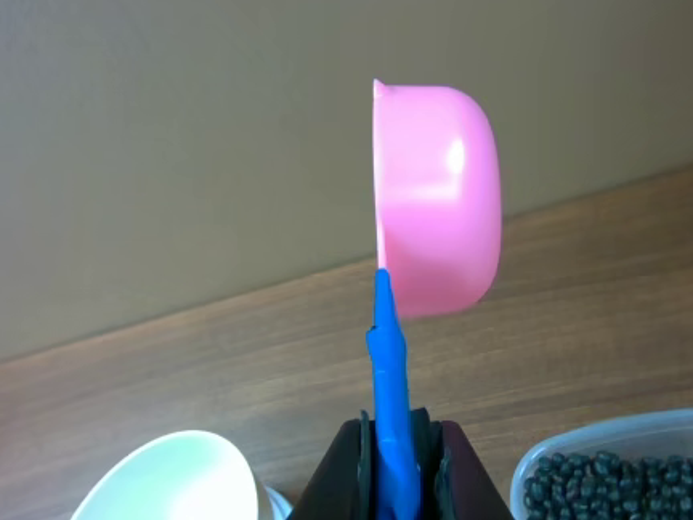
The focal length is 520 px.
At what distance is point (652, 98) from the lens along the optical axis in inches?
18.82

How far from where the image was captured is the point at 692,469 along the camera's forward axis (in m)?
0.323

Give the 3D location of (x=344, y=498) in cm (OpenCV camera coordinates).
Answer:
(0.0, 3.0, 6.6)

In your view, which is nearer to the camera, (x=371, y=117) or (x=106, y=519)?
(x=106, y=519)

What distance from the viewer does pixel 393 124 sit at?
13.2cm

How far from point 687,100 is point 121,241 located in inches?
24.65

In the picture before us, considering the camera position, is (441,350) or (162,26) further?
(441,350)

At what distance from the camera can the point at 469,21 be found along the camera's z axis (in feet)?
1.423

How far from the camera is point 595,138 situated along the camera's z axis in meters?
0.511

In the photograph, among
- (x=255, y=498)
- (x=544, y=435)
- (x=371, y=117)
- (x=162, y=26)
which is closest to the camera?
(x=255, y=498)

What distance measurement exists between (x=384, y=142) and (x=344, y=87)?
0.374 metres

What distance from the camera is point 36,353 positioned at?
768 millimetres

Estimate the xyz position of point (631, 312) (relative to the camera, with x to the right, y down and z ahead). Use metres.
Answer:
(0.260, 0.048, 0.448)

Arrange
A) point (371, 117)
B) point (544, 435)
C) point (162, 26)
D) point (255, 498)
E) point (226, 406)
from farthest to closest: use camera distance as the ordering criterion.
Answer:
point (226, 406) > point (371, 117) > point (162, 26) > point (544, 435) > point (255, 498)

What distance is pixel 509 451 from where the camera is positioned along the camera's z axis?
0.414 metres

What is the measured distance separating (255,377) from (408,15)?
1.290 feet

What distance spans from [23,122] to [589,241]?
0.563 metres

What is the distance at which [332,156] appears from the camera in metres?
0.535

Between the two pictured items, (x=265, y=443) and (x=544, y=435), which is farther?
(x=265, y=443)

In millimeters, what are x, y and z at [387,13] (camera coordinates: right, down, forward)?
(35, -207, 432)

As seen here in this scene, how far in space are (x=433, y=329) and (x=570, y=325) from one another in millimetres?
133

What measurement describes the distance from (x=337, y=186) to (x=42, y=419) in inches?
18.13

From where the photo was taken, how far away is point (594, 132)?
1.660 feet
